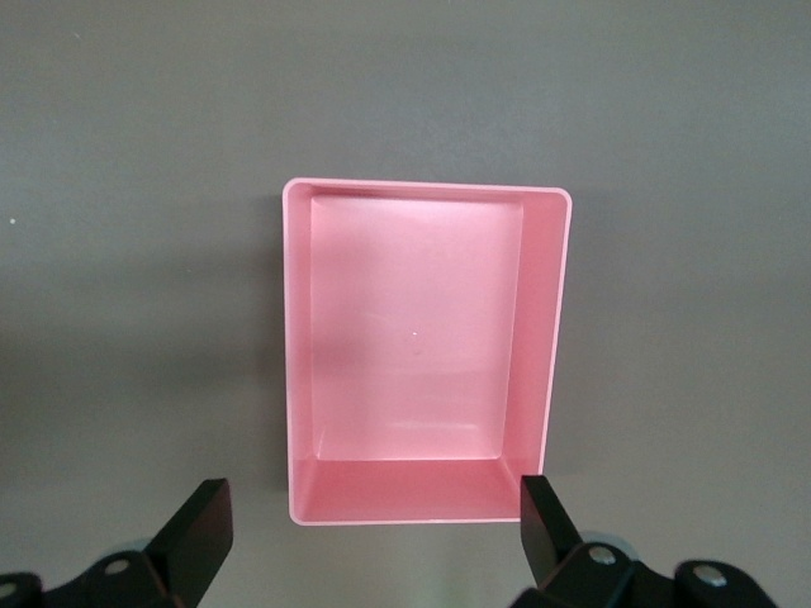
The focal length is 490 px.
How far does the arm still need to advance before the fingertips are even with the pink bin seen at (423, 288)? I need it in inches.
About 14.3 inches along the axis.
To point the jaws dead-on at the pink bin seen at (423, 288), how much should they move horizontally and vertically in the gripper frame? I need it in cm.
Shift 3.0 centimetres to the right and 3.7 centimetres up.
